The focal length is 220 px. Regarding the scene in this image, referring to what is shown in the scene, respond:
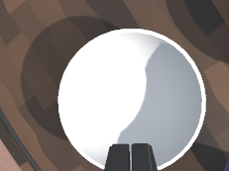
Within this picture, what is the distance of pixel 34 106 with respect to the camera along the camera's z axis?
0.652ft

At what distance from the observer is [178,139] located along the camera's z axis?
16.6cm

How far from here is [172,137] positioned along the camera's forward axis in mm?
171

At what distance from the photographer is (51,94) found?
7.73 inches

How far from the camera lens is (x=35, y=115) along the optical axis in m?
0.199

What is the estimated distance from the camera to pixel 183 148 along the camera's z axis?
15.5 centimetres

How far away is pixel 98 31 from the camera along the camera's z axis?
0.190 m

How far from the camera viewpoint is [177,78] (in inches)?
6.76
